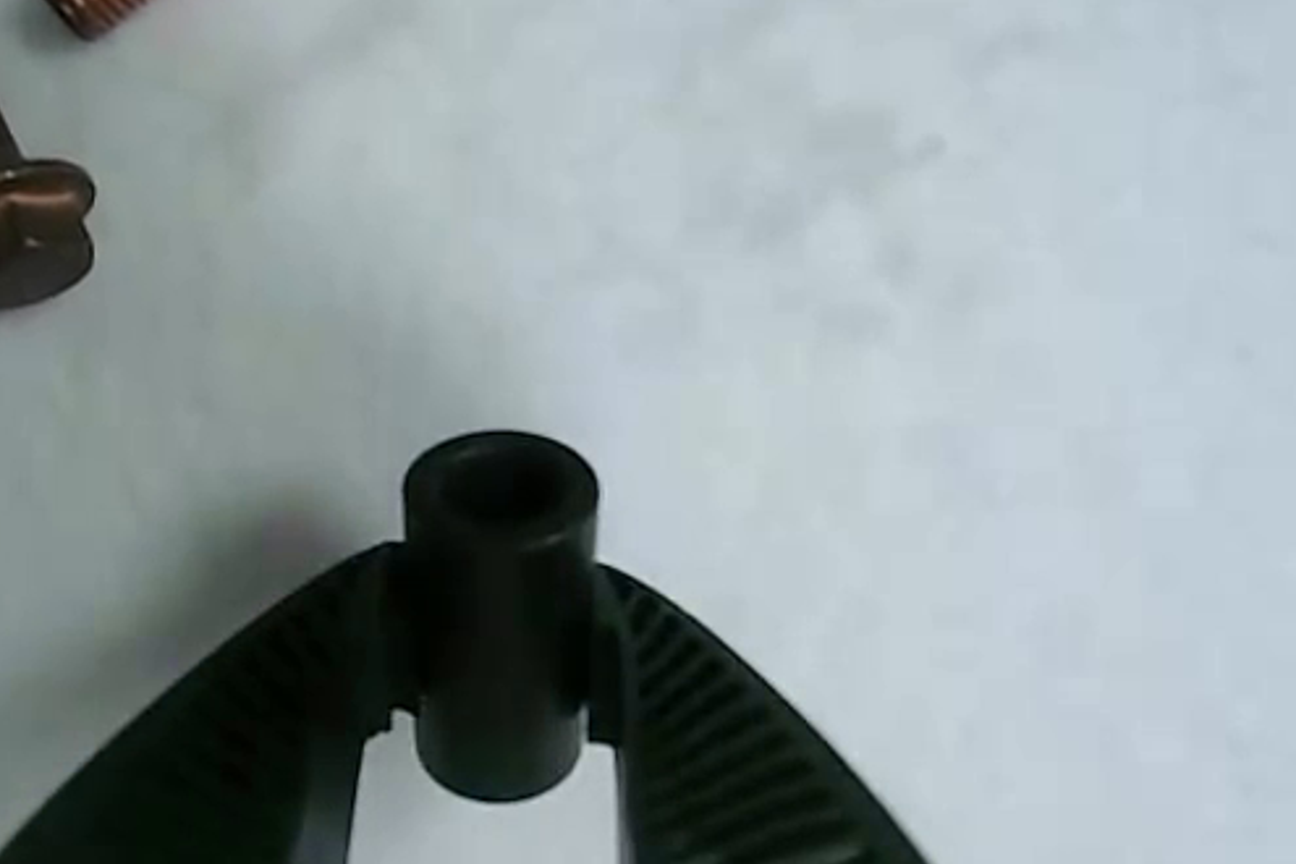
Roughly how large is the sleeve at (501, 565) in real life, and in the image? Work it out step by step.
Physical size ≈ 4.1 cm
Edges: (501, 433), (501, 802)
Apparent size = 802 - 433 = 369 px
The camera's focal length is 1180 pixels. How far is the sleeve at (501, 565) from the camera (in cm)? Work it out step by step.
Depth = focal length × physical size / apparent size = 1180 × 4.1 / 369 = 13.1 cm
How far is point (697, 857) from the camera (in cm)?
8.7
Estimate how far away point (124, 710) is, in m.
0.137
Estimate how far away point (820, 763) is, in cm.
9.8
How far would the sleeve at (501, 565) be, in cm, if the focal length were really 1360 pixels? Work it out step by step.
Depth = focal length × physical size / apparent size = 1360 × 4.1 / 369 = 15.1 cm
